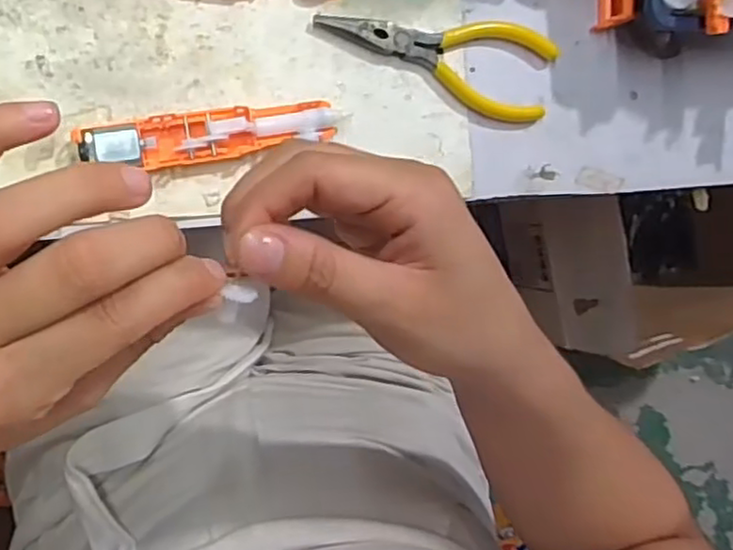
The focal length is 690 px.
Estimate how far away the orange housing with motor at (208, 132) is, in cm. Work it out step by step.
Edges: (78, 153), (343, 114)
Real span parallel to the image plane ≈ 12.6 cm
Apparent span = √((343 - 78)² + (153 - 114)²) = 268 px
Depth = focal length · real span / apparent span = 690 · 12.6 / 268 = 32.4 cm
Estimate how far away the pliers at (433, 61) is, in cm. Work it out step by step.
Edges: (312, 20), (543, 114)
Real span parallel to the image plane ≈ 12.7 cm
Apparent span = √((543 - 312)² + (114 - 20)²) = 249 px
Depth = focal length · real span / apparent span = 690 · 12.7 / 249 = 35.2 cm
